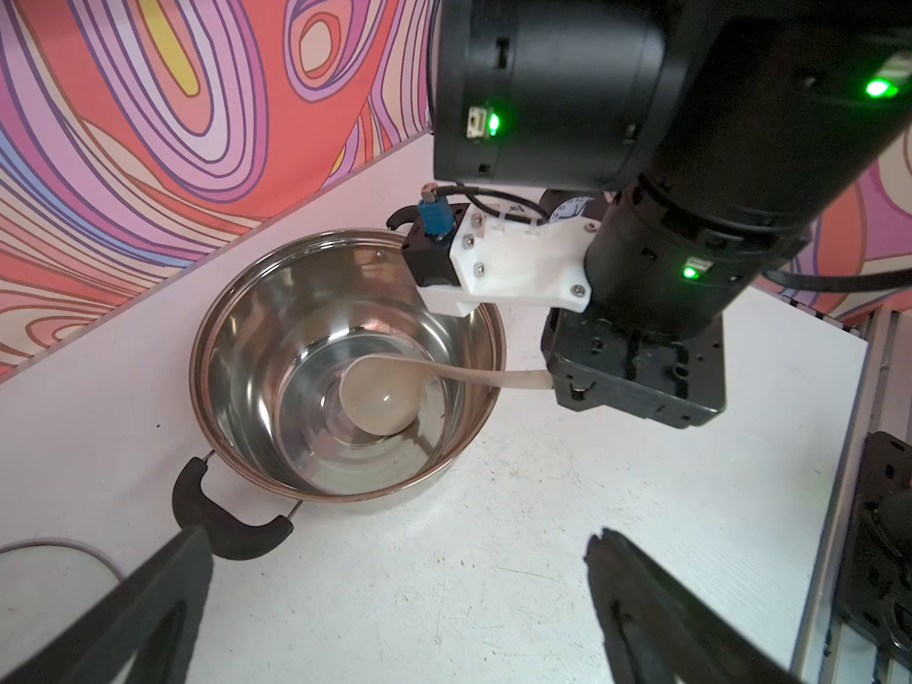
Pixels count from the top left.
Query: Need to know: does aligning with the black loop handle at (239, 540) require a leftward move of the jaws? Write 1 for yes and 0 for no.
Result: 1
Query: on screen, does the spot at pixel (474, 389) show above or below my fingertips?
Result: above
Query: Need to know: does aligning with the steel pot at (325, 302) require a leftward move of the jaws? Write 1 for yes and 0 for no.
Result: 1
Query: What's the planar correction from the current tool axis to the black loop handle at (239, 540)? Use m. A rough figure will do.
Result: left 0.10 m, down 0.13 m
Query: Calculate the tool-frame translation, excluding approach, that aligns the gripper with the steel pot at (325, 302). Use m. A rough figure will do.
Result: left 0.08 m, down 0.08 m
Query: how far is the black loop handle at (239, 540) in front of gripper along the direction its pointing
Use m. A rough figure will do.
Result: about 0.10 m
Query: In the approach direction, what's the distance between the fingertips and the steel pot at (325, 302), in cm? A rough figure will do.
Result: about 34 cm
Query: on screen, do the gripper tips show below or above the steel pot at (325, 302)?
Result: below
